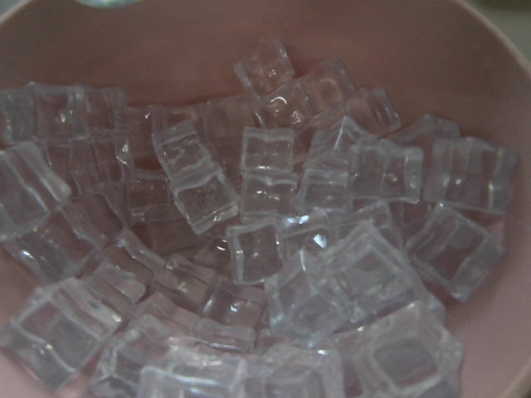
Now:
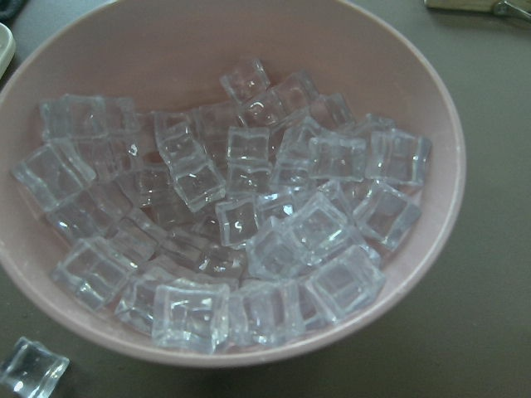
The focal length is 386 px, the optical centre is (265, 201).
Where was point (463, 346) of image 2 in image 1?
hidden
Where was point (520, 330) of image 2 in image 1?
out of view
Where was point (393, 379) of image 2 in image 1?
out of view
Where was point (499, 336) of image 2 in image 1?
out of view
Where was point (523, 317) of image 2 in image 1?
out of view
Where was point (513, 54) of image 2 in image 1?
out of view
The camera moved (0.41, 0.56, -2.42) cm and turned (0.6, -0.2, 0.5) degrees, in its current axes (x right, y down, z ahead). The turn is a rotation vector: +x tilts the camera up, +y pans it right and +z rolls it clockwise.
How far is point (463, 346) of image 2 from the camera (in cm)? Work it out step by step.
In image 1: hidden, so can't triangulate
Depth ≈ 20.7 cm
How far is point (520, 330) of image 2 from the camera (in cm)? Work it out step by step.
In image 1: out of view, so can't triangulate
Depth ≈ 21.1 cm
